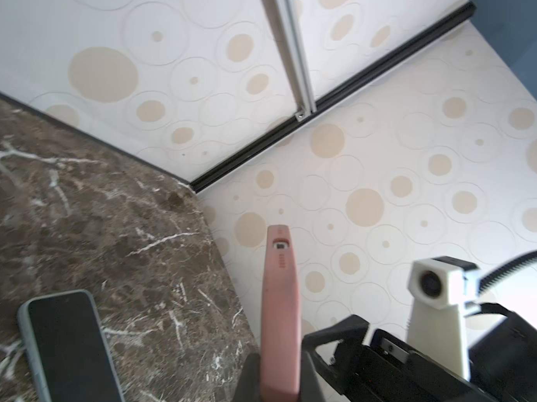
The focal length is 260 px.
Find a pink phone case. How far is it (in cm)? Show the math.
Pixel: (279, 310)
Edges: (261, 337), (301, 338)
Size in pixels = √((301 − 261)² + (338 − 337)²) = 40 px
True size ≈ 1.1 cm
Distance = focal length × true size ÷ size in pixels = 260 × 1.1 ÷ 40 = 7.2 cm
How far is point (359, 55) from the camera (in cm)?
71.5
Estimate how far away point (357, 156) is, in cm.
77.8
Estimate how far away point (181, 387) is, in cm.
40.3
